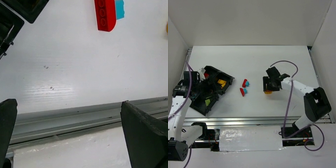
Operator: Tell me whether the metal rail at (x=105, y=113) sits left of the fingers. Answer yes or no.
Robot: No
